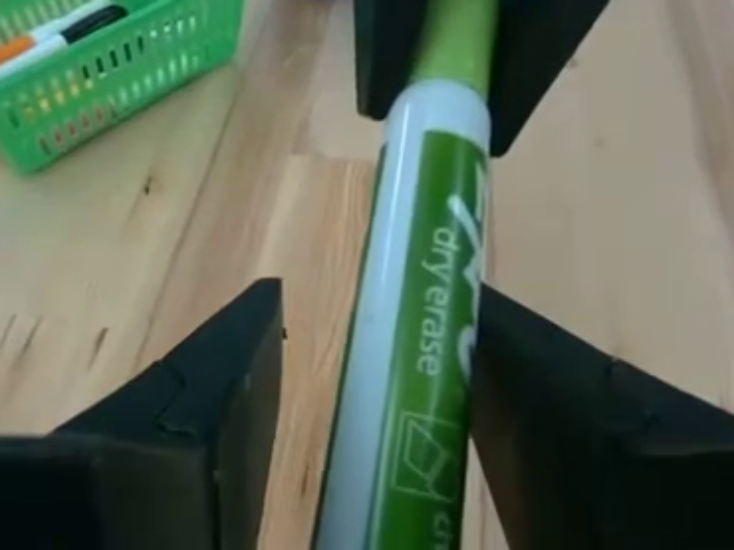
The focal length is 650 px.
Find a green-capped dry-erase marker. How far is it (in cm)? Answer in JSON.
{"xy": [389, 509], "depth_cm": 6.9}
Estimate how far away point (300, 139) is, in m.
0.298
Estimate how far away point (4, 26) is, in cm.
33.6
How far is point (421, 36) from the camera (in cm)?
10.4
